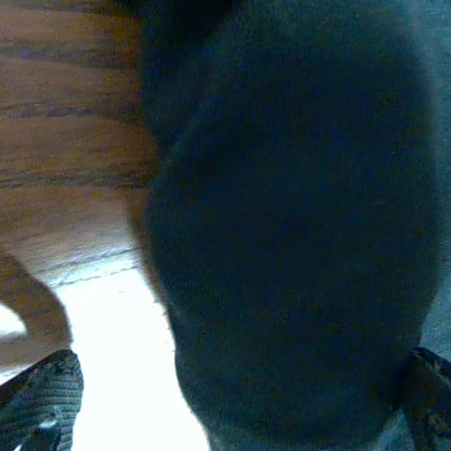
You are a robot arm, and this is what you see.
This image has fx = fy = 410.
Does the dark fabric at pixel (357, 119) lie left or right of the jaws?
Answer:
right
Could you estimate how far the dark fabric at pixel (357, 119) is from the camera?
Answer:
88 millimeters
